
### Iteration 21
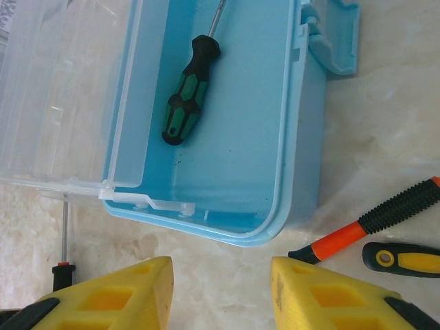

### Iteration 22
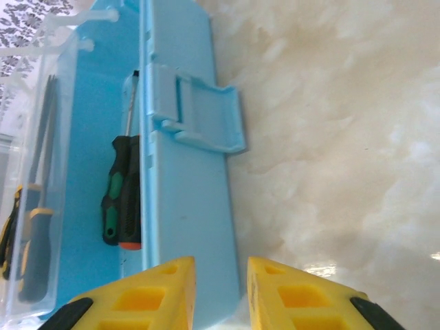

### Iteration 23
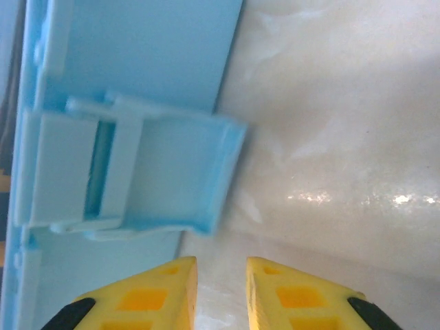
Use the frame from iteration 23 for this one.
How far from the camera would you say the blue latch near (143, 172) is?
I'd estimate 10 cm.

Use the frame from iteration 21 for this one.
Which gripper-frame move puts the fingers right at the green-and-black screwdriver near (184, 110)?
Shift 3 cm to the left, 1 cm up and 16 cm forward.

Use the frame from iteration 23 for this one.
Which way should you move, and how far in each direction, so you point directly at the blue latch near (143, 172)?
Correction is 3 cm to the left and 3 cm up.

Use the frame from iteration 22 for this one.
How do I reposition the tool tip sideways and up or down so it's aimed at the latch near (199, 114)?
Approximately 1 cm to the left and 3 cm up.

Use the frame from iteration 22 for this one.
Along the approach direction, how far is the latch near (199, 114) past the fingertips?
Roughly 10 cm ahead of the tips.

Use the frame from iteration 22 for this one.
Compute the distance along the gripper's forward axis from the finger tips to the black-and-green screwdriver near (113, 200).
12 cm or so.

